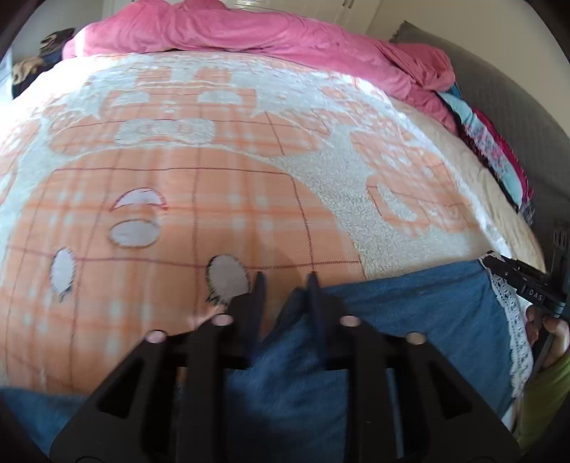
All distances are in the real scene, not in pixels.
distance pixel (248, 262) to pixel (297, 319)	4.6 centimeters
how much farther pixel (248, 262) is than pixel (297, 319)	2.7 centimeters
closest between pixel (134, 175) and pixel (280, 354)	pixel (280, 354)
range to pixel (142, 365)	4.7 centimeters
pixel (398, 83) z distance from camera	58.5 centimeters
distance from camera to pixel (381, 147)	27.3 centimeters
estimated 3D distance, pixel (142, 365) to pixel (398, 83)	89.6 centimeters
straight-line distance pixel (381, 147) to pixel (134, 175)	29.5 centimeters
